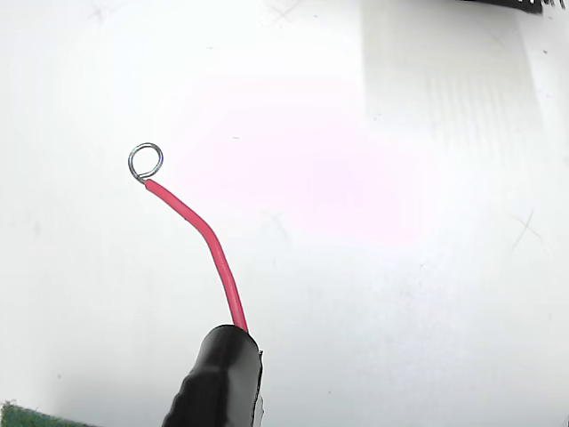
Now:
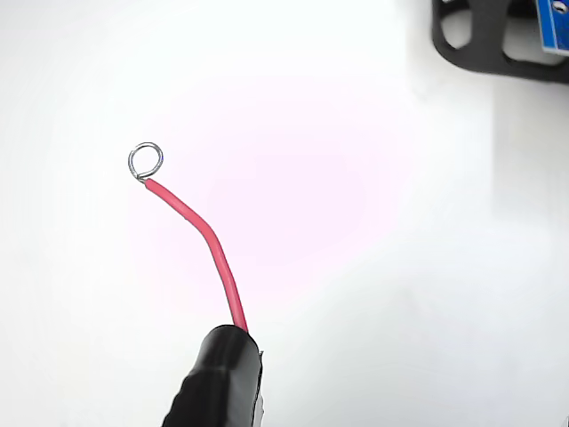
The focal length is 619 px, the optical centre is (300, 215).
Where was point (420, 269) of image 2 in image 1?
[283, 192]
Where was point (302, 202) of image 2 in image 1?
[152, 125]
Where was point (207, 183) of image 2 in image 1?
[55, 113]
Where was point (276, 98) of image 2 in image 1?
[128, 22]
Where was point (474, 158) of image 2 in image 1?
[340, 74]
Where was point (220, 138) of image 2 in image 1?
[69, 66]
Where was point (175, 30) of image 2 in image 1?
out of view
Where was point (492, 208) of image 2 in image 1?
[361, 125]
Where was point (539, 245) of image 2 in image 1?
[417, 164]
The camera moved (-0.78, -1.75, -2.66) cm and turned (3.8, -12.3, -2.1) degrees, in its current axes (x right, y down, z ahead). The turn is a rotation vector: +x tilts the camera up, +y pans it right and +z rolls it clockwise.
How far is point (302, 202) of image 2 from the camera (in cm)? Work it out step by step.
In image 1: (152, 125)
Lens distortion: too large to triangulate
Depth by eye ≈ 31.1 cm
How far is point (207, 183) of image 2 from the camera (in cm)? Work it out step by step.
In image 1: (55, 113)
Lens distortion: too large to triangulate
Depth by eye ≈ 32.4 cm
